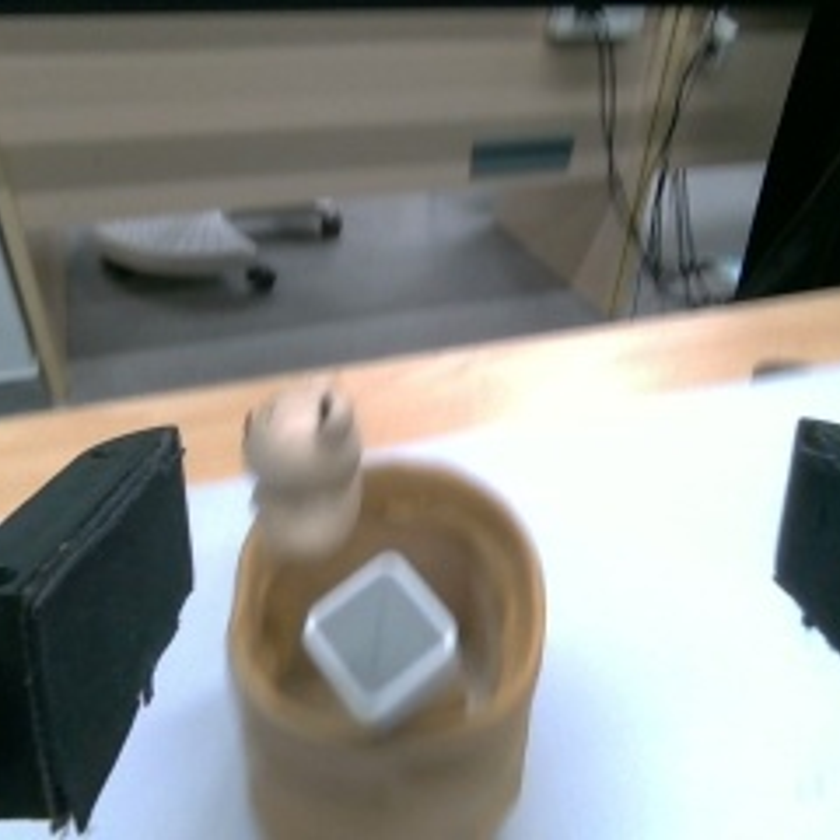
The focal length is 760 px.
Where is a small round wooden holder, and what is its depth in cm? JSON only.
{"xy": [383, 775], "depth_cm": 13.9}
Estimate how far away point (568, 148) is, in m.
1.450
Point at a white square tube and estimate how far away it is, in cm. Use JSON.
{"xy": [379, 652], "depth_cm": 12.4}
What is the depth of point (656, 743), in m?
0.217
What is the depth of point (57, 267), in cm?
157.4
